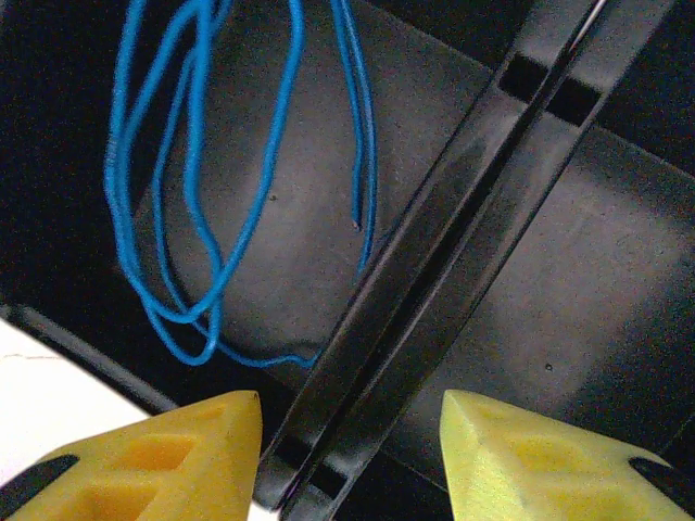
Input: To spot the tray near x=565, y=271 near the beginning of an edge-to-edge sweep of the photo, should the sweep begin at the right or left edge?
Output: Right
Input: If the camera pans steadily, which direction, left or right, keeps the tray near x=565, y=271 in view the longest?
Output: Right
